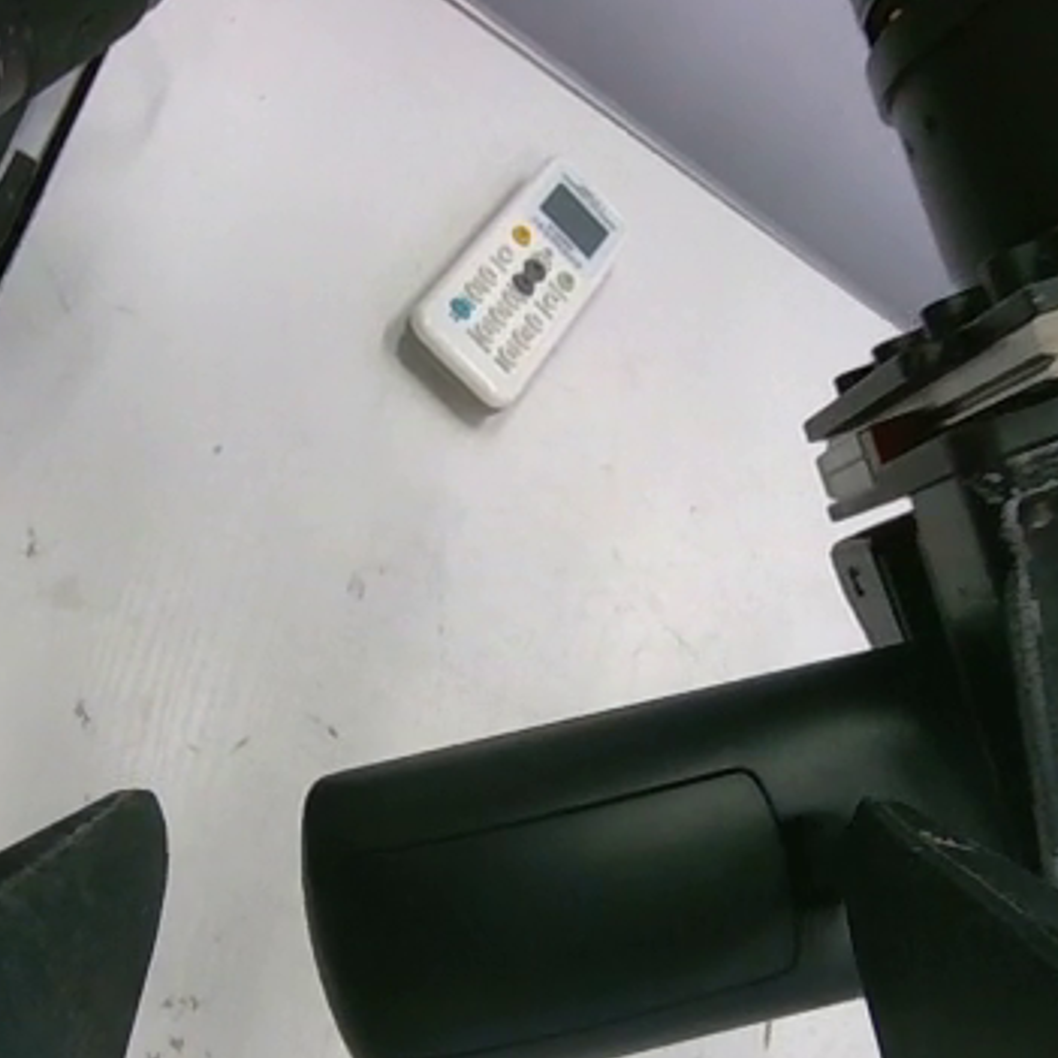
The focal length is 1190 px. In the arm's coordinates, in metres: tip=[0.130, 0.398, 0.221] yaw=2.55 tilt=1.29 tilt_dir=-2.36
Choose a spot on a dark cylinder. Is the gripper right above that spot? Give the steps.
Dark cylinder: at (1050, 88)
Going straight down, the gripper lands at: (477, 837)
Offset right in the picture: about 0.034 m
Offset up in the picture: about 0.083 m
Picture right, in the arm's axes = (cos(yaw), sin(yaw)) = (cos(2.55), sin(2.55)) = (-0.830, 0.558)
Picture up, in the arm's axes = (-sin(yaw), cos(yaw)) = (-0.558, -0.830)
Move = offset right * picture right + offset up * picture up = 0.034 * (-0.830, 0.558) + 0.083 * (-0.558, -0.830) = (-0.075, -0.050) m
Goal = tip + move = (0.130, 0.398) + (-0.075, -0.050) = (0.055, 0.348) m
Length of the move = sqrt((-0.075)^2 + (-0.050)^2) = 0.090 m
Lined up (within 0.02 m)? 0.090 >= 0.02, so no
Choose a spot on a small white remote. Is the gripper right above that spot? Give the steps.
Small white remote: at (492, 321)
Going straight down, the gripper lands at: (477, 837)
Offset right in the picture: about 0.118 m
Offset up in the picture: about 0.251 m
Picture right, in the arm's axes = (cos(yaw), sin(yaw)) = (cos(2.55), sin(2.55)) = (-0.830, 0.558)
Picture up, in the arm's axes = (-sin(yaw), cos(yaw)) = (-0.558, -0.830)
Move = offset right * picture right + offset up * picture up = 0.118 * (-0.830, 0.558) + 0.251 * (-0.558, -0.830) = (-0.238, -0.142) m
Goal = tip + move = (0.130, 0.398) + (-0.238, -0.142) = (-0.108, 0.256) m
Length of the move = sqrt((-0.238)^2 + (-0.142)^2) = 0.277 m
Lined up (within 0.02 m)? 0.277 >= 0.02, so no
